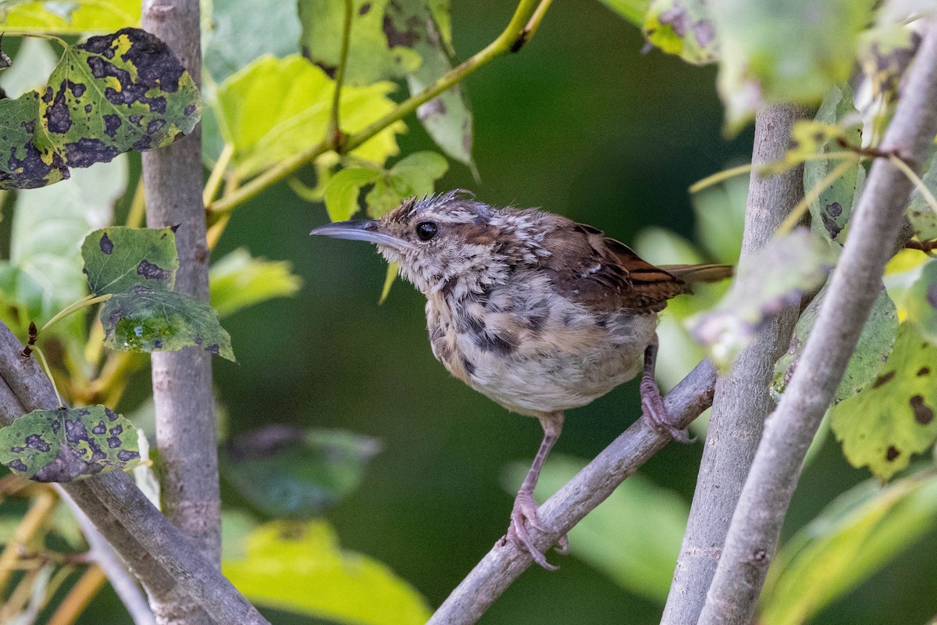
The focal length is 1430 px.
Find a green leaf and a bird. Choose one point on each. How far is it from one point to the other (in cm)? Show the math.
Green leaf: at (296, 113), depth ≈ 30.9 cm
Bird: at (531, 313), depth ≈ 33.2 cm
Difference in the image plane ≈ 6.8 cm
Depth difference = 33.2 - 30.9 = 2.3 cm
Distance = √(difference in the image plane² + depth difference²) = √(6.8² + 2.3²) = 7.2 cm
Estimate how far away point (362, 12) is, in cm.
28.6
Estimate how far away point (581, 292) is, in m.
0.338
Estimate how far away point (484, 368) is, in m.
0.334
